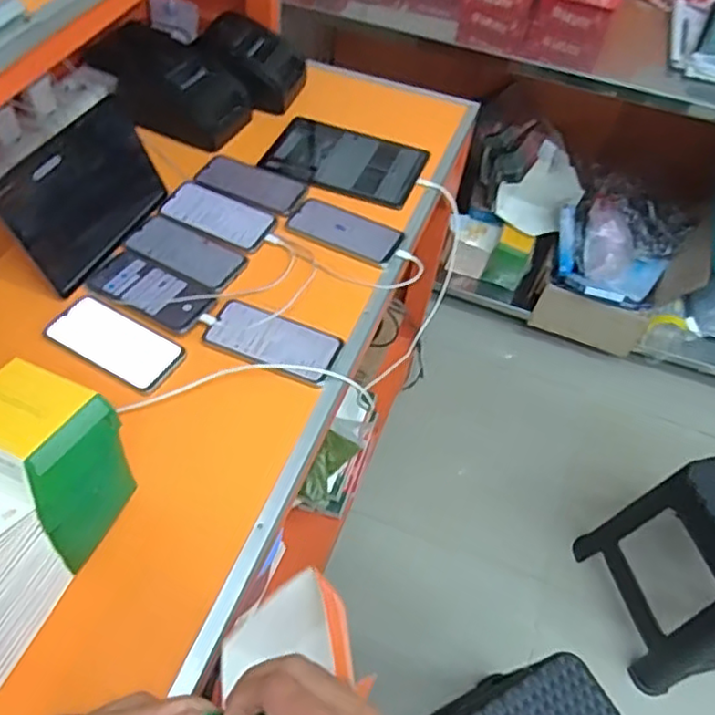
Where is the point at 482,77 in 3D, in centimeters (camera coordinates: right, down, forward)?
(33.2, -74.1, 171.4)

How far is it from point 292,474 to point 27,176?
1.578 ft

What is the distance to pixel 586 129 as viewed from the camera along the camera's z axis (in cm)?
187.5

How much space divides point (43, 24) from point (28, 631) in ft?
1.98

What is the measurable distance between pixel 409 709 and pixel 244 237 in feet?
3.62

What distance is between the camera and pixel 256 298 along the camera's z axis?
0.86 meters

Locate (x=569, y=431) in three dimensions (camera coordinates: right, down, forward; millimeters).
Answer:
(633, 222, 1931)

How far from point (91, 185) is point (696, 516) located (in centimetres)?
121.7

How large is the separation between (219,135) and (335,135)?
19.4 centimetres

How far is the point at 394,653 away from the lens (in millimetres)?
1553

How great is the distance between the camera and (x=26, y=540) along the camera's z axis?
0.53 meters

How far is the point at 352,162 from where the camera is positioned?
105.3cm

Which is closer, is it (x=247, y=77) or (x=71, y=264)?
(x=71, y=264)

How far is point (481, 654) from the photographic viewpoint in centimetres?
148.5

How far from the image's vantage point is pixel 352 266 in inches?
35.40

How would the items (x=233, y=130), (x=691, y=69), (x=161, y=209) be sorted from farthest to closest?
1. (x=691, y=69)
2. (x=233, y=130)
3. (x=161, y=209)

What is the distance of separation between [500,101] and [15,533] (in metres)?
1.73

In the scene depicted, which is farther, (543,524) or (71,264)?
(543,524)

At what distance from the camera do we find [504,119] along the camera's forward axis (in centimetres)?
185.5

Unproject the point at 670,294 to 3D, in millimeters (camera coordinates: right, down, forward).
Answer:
(829, -168, 1712)

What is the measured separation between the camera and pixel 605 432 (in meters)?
1.92

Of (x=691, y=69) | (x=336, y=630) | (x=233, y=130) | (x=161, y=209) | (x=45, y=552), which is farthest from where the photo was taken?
(x=691, y=69)

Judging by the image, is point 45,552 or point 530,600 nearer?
point 45,552
